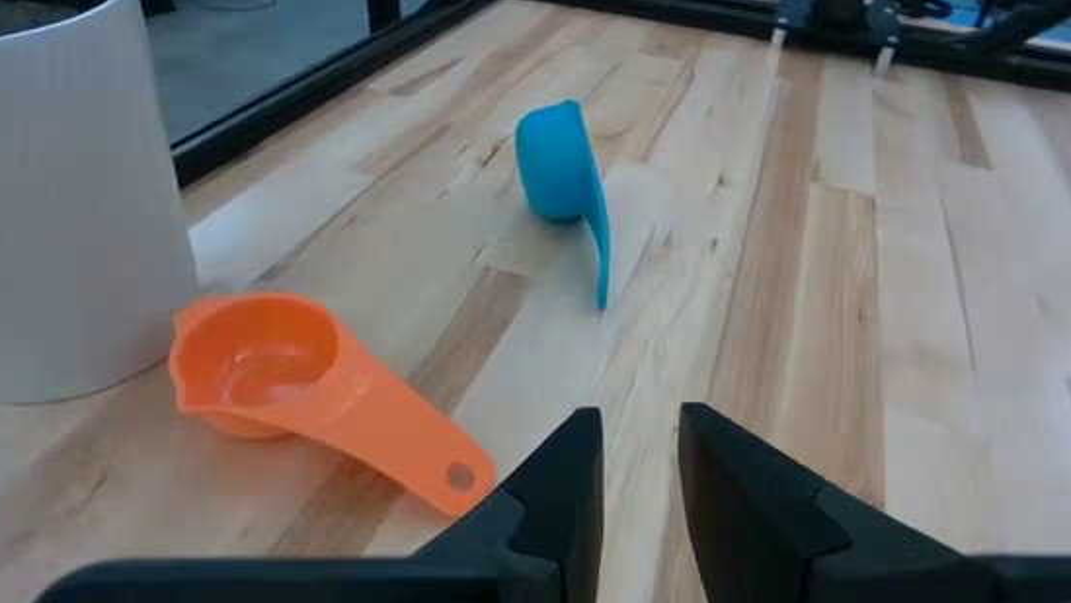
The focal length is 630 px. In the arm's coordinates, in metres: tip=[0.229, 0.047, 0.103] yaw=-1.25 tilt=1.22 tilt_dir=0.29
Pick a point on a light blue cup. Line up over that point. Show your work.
Light blue cup: pixel (560, 178)
Where the gripper would land: below the image
Offset right in the image ~ -0.017 m
Offset up in the image ~ 0.242 m
Image right, in the arm's axes = (cos(yaw), sin(yaw)) = (cos(-1.25), sin(-1.25)) = (0.315, -0.949)
Image up, in the arm's axes = (-sin(yaw), cos(yaw)) = (0.949, 0.315)
Move = offset right * image right + offset up * image up = -0.017 * (0.315, -0.949) + 0.242 * (0.949, 0.315) = (0.224, 0.092) m
Goal = tip + move = (0.229, 0.047) + (0.224, 0.092) = (0.453, 0.139) m
Length of the move = sqrt(0.224**2 + 0.092**2) = 0.242 m
Lined up already (within 0.02 m)? 0.242 >= 0.02, so no
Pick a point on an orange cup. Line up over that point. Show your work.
Orange cup: pixel (277, 375)
Where the gripper would land: below the image
Offset right in the image ~ -0.128 m
Offset up in the image ~ 0.113 m
Image right, in the arm's axes = (cos(yaw), sin(yaw)) = (cos(-1.25), sin(-1.25)) = (0.315, -0.949)
Image up, in the arm's axes = (-sin(yaw), cos(yaw)) = (0.949, 0.315)
Move = offset right * image right + offset up * image up = -0.128 * (0.315, -0.949) + 0.113 * (0.949, 0.315) = (0.067, 0.157) m
Goal = tip + move = (0.229, 0.047) + (0.067, 0.157) = (0.296, 0.204) m
Length of the move = sqrt(0.067**2 + 0.157**2) = 0.171 m
Lined up already (within 0.02 m)? 0.171 >= 0.02, so no
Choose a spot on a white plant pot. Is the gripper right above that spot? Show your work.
White plant pot: pixel (75, 280)
Where the gripper would land: below the image
Offset right in the image ~ -0.192 m
Offset up in the image ~ 0.113 m
Image right, in the arm's axes = (cos(yaw), sin(yaw)) = (cos(-1.25), sin(-1.25)) = (0.315, -0.949)
Image up, in the arm's axes = (-sin(yaw), cos(yaw)) = (0.949, 0.315)
Move = offset right * image right + offset up * image up = -0.192 * (0.315, -0.949) + 0.113 * (0.949, 0.315) = (0.047, 0.218) m
Goal = tip + move = (0.229, 0.047) + (0.047, 0.218) = (0.276, 0.265) m
Length of the move = sqrt(0.047**2 + 0.218**2) = 0.223 m
Lined up (within 0.02 m)? 0.223 >= 0.02, so no
